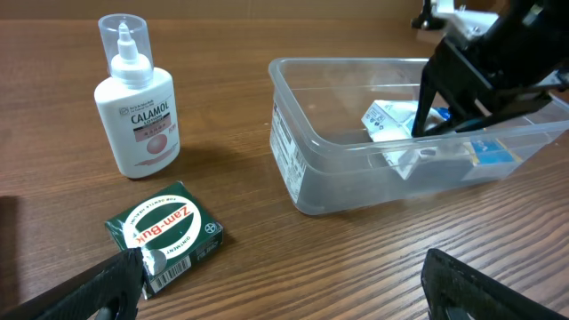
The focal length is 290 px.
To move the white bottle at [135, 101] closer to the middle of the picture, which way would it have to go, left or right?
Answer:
right
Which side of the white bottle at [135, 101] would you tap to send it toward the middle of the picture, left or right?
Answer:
left
